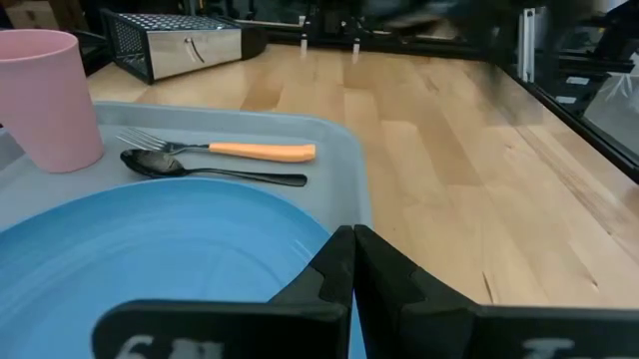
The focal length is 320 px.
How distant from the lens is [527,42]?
61.8 cm

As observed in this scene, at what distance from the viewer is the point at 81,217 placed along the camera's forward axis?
225 mm

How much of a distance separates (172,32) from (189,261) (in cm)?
36.9

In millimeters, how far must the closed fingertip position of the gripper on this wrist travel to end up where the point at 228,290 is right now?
137

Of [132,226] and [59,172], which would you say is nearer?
[132,226]

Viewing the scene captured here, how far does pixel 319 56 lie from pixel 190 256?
0.503 m

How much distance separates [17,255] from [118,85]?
336mm

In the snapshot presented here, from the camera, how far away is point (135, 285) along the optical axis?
210 mm

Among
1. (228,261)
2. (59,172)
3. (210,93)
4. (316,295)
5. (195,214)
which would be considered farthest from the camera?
(210,93)

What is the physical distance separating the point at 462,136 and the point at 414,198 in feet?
0.541

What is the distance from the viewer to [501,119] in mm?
472

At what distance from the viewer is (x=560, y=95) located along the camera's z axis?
71.5cm

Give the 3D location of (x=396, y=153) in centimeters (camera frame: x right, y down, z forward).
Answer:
(8.6, -3.4, 37.5)

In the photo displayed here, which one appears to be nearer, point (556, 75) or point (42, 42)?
point (42, 42)

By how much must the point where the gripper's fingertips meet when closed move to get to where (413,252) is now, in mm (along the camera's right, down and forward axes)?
(63, 37, 149)

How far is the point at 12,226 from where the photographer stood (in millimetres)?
201

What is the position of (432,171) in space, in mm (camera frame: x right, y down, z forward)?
(120, -12, 351)

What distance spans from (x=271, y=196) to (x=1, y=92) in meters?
0.211

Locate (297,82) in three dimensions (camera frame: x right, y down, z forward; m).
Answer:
(-0.041, -0.161, 0.519)

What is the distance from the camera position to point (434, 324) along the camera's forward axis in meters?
0.045

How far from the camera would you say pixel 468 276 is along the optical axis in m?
0.244

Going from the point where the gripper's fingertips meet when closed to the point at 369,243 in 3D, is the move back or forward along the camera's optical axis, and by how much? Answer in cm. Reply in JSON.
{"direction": "back", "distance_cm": 2.1}

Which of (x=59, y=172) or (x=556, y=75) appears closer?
(x=59, y=172)

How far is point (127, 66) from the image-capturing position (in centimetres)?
49.5

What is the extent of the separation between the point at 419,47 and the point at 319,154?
46.0 cm

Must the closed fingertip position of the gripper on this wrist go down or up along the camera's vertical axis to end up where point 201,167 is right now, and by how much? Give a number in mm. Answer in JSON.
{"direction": "up", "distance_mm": 34}

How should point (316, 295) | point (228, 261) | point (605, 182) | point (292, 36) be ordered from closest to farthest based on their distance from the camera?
point (316, 295) < point (228, 261) < point (605, 182) < point (292, 36)
